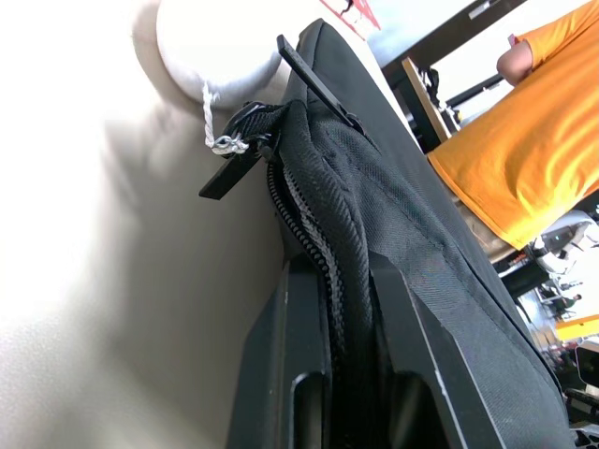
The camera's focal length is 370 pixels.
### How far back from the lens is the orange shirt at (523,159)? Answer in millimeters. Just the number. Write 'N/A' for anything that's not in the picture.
866

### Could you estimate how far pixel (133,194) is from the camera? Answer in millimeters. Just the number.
125

